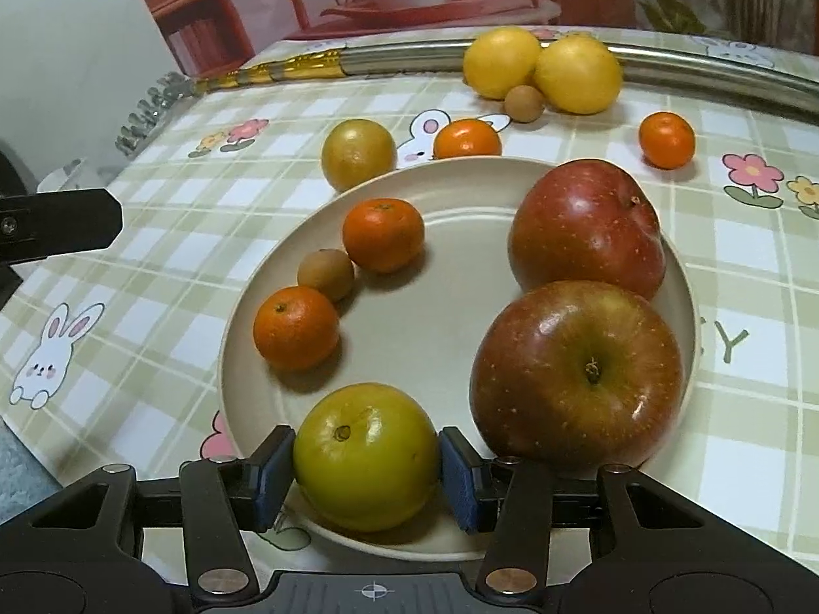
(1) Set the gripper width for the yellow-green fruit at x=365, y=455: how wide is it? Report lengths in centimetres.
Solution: A grasp on the yellow-green fruit at x=365, y=455 requires a jaw opening of about 4.1 cm.
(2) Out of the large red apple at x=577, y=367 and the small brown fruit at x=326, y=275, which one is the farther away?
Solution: Between the large red apple at x=577, y=367 and the small brown fruit at x=326, y=275, the more distant from the lens is the small brown fruit.
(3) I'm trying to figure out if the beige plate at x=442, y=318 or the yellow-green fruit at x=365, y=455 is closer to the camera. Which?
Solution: Depth-wise, of the beige plate at x=442, y=318 and the yellow-green fruit at x=365, y=455, the nearer is the yellow-green fruit.
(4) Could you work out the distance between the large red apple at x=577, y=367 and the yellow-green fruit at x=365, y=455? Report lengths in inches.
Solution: As the crow flies, the large red apple at x=577, y=367 to the yellow-green fruit at x=365, y=455 is 2.4 in.
